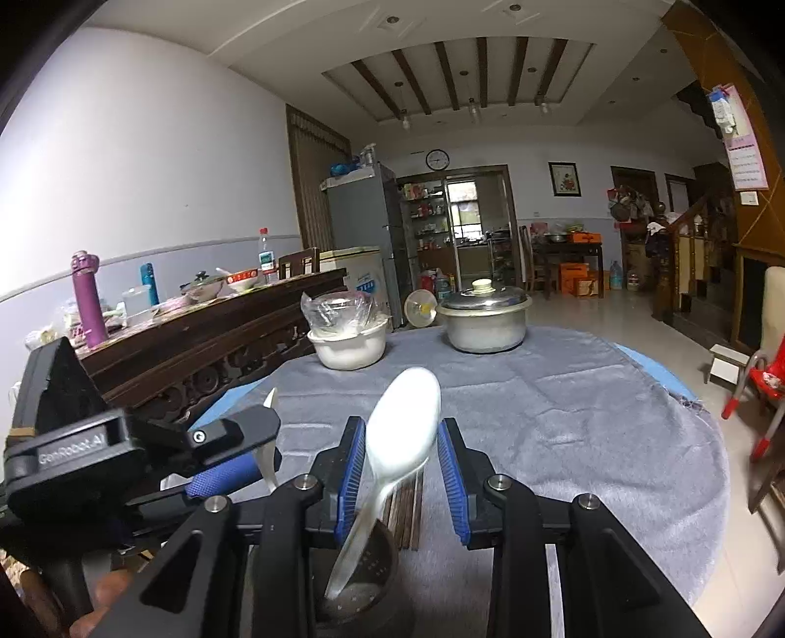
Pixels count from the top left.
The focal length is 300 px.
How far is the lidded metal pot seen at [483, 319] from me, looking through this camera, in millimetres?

583 mm.

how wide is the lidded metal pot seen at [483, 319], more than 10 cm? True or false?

True.

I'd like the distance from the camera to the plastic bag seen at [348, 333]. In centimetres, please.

60.0 cm.

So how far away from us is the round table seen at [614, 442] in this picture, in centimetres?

28.0 cm.

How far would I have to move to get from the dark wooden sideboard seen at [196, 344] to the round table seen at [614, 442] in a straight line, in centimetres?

71.2 cm.

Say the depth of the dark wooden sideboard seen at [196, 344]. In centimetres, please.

51.1 cm.

